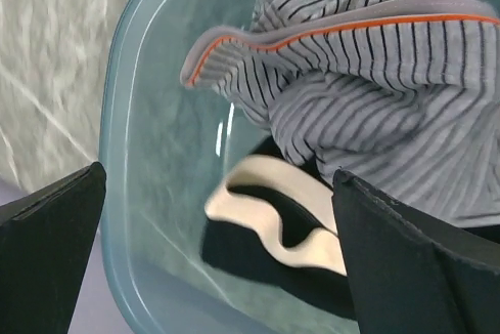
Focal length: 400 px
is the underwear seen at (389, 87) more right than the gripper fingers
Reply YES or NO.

YES.

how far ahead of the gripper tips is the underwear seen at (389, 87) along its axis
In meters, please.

0.052 m.

